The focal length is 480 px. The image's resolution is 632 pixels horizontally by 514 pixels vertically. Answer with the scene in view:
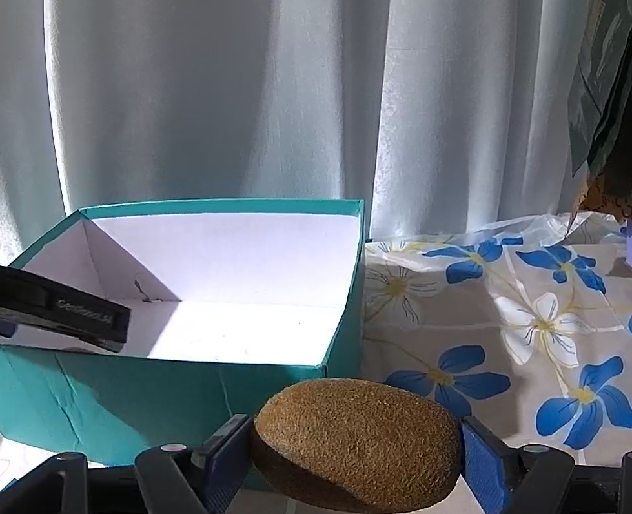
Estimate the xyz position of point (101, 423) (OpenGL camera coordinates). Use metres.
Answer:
(-0.137, -0.100, -0.269)

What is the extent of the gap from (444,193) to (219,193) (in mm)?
252

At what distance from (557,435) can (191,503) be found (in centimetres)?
30.1

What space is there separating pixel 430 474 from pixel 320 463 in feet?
0.096

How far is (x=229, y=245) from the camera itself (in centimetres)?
43.3

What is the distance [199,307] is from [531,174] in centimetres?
40.7

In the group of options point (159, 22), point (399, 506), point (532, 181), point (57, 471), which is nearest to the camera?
point (57, 471)

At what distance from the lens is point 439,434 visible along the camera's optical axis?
0.394ft

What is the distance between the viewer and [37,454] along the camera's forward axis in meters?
0.305

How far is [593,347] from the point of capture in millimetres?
365

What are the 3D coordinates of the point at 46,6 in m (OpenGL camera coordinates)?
(-0.256, 0.242, -0.358)

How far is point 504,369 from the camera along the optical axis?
14.06 inches

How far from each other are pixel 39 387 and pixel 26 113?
0.312 metres

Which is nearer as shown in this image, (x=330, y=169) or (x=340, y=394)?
(x=340, y=394)

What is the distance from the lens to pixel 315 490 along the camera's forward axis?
11.7 centimetres

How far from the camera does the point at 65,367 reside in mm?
247

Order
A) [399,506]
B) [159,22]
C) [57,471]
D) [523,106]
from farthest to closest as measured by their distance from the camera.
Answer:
[523,106]
[159,22]
[399,506]
[57,471]

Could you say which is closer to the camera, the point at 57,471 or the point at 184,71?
the point at 57,471

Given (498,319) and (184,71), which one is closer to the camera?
(498,319)

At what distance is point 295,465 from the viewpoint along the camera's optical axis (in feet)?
0.389

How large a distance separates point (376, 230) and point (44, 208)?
38.1 centimetres

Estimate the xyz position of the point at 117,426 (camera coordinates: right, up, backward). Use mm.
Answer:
(-124, -101, -267)

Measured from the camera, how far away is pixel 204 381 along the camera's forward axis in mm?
232
